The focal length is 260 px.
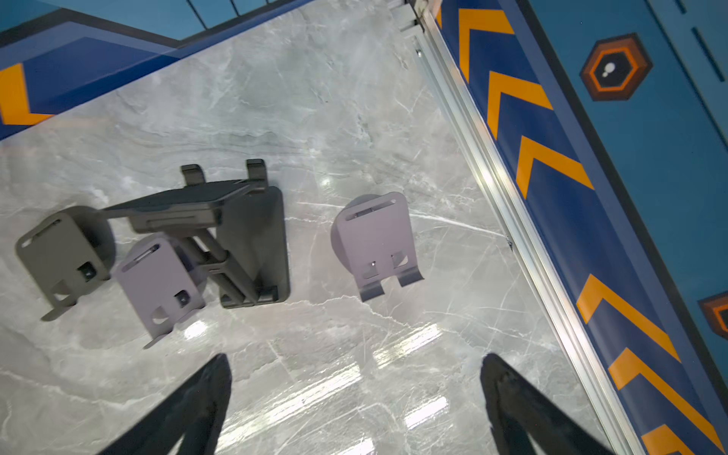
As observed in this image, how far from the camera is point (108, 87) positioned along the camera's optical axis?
28.7cm

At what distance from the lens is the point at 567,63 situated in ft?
0.719

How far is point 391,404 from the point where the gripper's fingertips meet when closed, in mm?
219

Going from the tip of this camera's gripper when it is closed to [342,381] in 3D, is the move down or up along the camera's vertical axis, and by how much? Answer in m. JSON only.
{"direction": "down", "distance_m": 0.106}

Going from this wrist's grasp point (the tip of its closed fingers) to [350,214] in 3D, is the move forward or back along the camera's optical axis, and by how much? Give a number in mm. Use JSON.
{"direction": "forward", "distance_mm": 104}

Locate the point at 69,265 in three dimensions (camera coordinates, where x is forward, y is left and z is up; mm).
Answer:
(253, 284, -41)

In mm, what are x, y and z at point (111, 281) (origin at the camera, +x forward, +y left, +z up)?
(270, 259, -59)

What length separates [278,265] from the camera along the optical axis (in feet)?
0.879

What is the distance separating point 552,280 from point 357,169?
283 mm

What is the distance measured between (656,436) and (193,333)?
52.7 cm

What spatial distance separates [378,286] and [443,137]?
0.179 m

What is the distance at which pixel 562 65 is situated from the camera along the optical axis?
22.3cm

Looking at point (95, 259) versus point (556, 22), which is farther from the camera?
point (95, 259)

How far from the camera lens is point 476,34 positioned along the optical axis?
30.1 centimetres

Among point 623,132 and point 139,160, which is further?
point 139,160

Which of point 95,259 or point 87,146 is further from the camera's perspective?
point 87,146

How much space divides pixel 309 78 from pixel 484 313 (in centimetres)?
31.8

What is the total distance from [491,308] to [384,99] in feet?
0.825

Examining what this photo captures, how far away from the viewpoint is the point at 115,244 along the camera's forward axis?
0.895ft

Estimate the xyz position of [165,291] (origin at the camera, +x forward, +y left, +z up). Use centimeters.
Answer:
(25.3, 18.9, -6.4)

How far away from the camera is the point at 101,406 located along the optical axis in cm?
25.8

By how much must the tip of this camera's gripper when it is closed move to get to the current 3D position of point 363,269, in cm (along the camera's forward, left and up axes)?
(13.0, -0.6, 1.1)

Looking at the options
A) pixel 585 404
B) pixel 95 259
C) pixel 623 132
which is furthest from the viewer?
pixel 585 404

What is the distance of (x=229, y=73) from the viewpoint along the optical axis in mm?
294

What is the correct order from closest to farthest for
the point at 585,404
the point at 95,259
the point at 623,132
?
the point at 623,132 < the point at 95,259 < the point at 585,404

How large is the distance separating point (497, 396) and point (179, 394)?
0.325ft

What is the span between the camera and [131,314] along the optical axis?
26.8 cm
